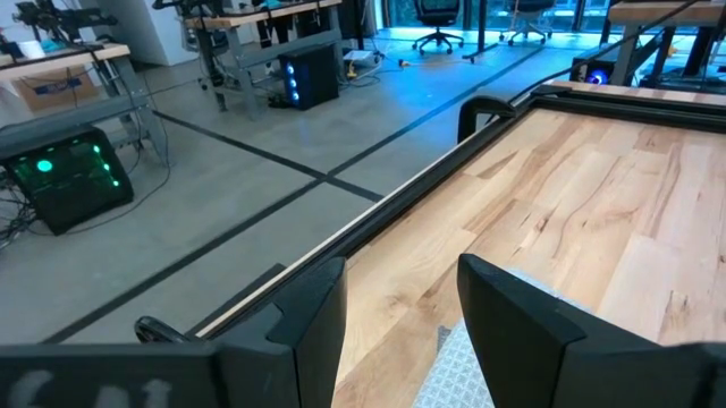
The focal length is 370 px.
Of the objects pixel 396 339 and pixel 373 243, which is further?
pixel 373 243

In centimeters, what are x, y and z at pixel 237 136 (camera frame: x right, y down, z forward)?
(-107.6, -59.3, 305.5)

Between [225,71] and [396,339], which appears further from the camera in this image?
[225,71]

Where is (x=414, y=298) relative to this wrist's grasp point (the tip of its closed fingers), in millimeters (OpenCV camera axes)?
(36, 68, 242)

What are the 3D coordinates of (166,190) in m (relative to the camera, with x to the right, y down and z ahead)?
(-1.322, -0.110, 2.409)

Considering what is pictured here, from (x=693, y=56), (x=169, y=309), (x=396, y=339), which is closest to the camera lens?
(x=396, y=339)

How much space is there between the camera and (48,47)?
2.251 meters

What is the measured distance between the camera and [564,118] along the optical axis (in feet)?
2.170

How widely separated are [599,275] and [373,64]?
4287 mm

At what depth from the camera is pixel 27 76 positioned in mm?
1935

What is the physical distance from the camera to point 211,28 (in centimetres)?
305.6

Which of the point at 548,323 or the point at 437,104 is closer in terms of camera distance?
the point at 548,323

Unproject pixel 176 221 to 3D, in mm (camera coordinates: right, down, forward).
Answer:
(-1090, 79, 2094)

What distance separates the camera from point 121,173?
2.309 m

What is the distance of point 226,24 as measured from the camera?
2.873 metres

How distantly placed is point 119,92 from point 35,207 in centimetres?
94.1

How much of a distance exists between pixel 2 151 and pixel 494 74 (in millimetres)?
3789

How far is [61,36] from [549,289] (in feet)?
10.534

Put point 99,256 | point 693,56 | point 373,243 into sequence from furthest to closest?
point 693,56 > point 99,256 > point 373,243

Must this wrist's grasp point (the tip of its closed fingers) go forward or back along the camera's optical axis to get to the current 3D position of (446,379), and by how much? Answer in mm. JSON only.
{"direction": "forward", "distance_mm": 135}

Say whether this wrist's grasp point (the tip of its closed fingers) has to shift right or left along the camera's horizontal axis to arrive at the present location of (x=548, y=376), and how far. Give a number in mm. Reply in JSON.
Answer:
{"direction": "right", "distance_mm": 21}

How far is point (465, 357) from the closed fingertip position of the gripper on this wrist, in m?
0.178

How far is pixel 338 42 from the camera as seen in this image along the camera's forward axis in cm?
345.5

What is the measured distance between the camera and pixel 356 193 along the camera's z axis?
2.103 metres

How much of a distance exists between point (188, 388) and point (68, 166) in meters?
2.681

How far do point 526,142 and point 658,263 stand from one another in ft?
0.956

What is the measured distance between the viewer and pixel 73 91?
10.350 feet
